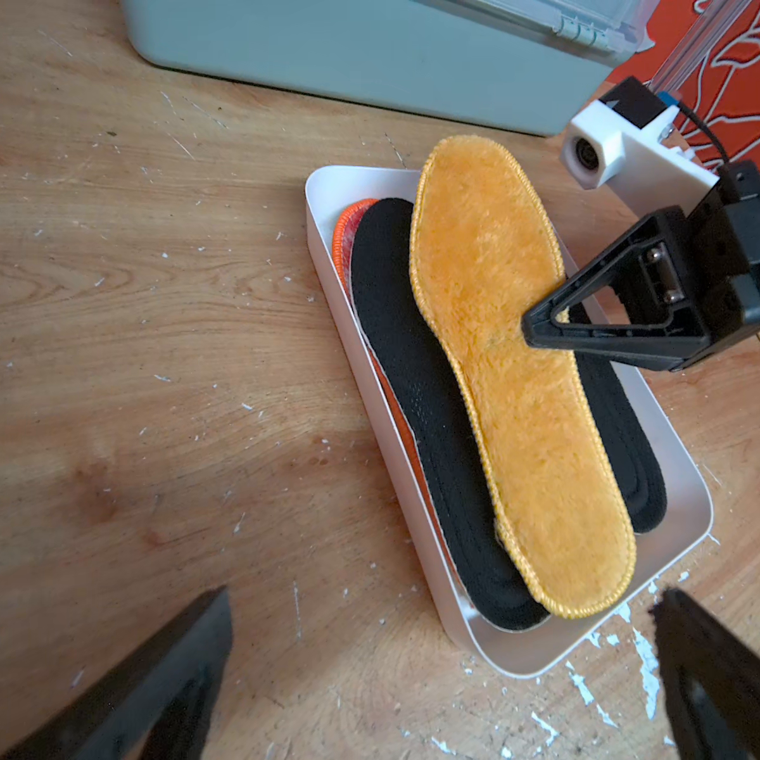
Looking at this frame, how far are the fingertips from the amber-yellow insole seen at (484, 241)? 179 mm
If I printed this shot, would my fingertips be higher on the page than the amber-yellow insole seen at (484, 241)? No
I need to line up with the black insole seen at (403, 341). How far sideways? Left 18 mm
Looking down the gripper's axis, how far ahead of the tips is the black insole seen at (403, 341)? 147 mm
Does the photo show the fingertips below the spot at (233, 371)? Yes
